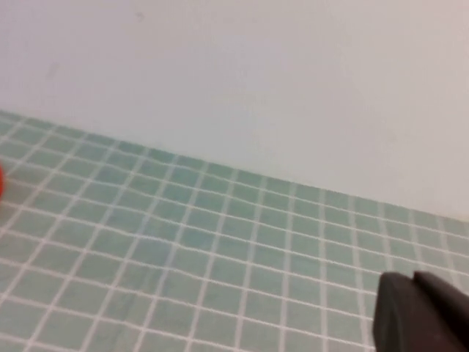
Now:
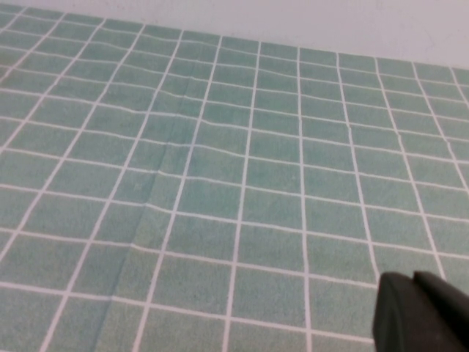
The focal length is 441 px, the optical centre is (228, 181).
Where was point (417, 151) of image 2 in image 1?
[336, 283]
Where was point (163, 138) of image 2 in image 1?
[143, 260]
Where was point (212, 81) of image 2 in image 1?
[188, 206]
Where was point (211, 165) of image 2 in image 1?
[177, 287]
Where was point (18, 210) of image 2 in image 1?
[33, 321]
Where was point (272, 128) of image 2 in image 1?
[228, 254]
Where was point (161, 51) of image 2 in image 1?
[151, 174]
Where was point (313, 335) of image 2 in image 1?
out of view
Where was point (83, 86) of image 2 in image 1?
[87, 207]
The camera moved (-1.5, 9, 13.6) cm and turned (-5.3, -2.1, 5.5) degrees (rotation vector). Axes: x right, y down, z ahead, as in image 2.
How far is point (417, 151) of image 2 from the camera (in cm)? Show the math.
Same point in image 1: (336, 283)
Lens distortion: small
Without the rotation = (336, 283) rotated by (5.3, 2.1, -5.5) degrees = (359, 230)
Shift in y = 230 - 151 = 79 px
Pixels from centre = 230 - 181 = 49 px
Depth = (focal length · move down - pixels from centre · move ahead) / shift = (441 · 9 - 49 · 13.6) / 79 = (3969 - 666.4) / 79 = 3302.6 / 79 = 41.8 cm
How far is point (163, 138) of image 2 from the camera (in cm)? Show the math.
Same point in image 1: (143, 260)
Lens distortion: small
Without the rotation = (143, 260) rotated by (5.3, 2.1, -5.5) degrees = (166, 225)
Shift in y = 225 - 138 = 87 px
Pixels from centre = 225 - 181 = 44 px
Depth = (focal length · move down - pixels from centre · move ahead) / shift = (441 · 9 - 44 · 13.6) / 87 = (3969 - 598.4) / 87 = 3370.6 / 87 = 38.7 cm
